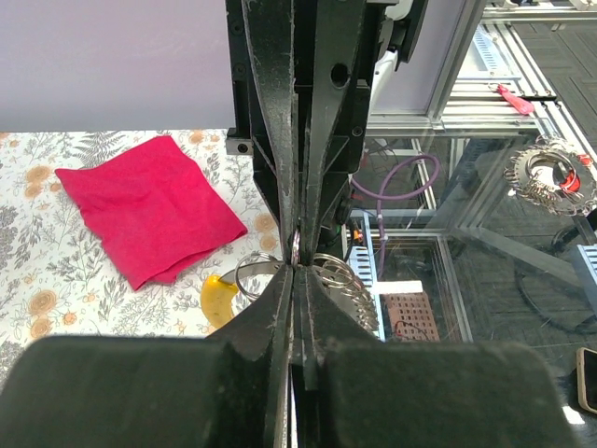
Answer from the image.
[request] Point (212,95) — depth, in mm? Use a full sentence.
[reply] The distance from the camera to point (212,95) is 737 mm.
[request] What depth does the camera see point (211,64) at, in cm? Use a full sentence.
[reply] Point (211,64) is at a depth of 68.3 cm.
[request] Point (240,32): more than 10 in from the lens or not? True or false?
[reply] False.
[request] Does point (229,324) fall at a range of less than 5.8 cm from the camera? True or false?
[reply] False.
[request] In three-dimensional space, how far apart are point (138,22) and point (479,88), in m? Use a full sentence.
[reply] distance from point (138,22) to point (479,88) is roughly 0.722 m
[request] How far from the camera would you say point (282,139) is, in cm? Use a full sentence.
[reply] From the lens, point (282,139) is about 14.8 cm away.
